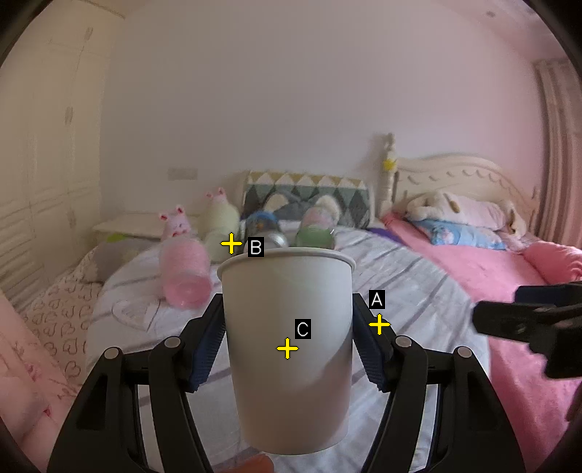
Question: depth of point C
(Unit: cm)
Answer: 7.7

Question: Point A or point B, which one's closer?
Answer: point A

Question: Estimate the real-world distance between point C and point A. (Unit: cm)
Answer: 4.0

